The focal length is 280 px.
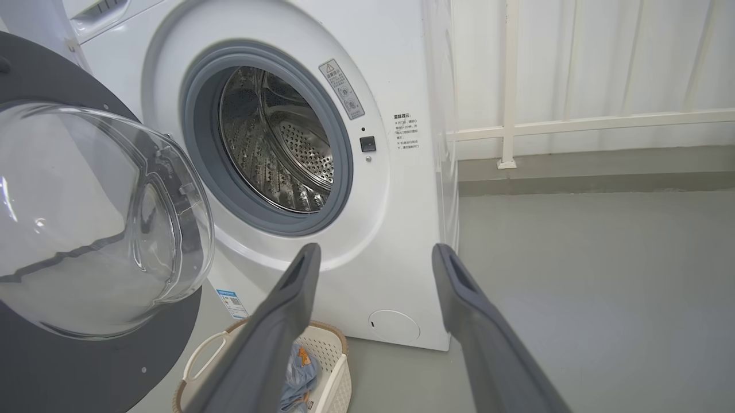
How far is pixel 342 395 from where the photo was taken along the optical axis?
1.498ft

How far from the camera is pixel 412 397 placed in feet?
1.657

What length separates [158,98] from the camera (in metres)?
0.468

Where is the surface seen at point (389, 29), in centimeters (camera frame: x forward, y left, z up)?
(30.4, -2.6, 19.3)

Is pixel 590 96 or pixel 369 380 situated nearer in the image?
pixel 369 380

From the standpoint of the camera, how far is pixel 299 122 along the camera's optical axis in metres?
0.709

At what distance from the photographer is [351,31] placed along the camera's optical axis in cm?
31.7

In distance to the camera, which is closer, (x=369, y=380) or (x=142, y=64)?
(x=142, y=64)

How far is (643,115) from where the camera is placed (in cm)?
89.6

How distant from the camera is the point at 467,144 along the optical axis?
44.93 inches

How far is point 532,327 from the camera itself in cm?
58.1

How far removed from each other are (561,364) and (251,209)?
0.642 meters

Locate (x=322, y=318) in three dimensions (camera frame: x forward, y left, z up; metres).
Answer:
(0.604, 0.091, -0.238)

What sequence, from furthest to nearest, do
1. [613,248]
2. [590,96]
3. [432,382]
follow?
[590,96] → [613,248] → [432,382]

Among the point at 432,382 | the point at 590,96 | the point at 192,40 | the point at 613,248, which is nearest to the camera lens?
the point at 192,40

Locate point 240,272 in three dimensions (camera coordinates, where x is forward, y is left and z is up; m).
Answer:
(0.613, 0.270, -0.143)

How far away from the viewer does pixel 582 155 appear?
1.087 meters

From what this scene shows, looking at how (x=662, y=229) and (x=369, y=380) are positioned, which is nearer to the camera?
(x=369, y=380)

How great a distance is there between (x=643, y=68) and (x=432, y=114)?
3.157 feet

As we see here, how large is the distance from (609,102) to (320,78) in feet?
3.434

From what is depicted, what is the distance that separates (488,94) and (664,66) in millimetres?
508

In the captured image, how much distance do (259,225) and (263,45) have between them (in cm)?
30.9

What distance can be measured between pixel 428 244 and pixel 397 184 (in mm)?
105
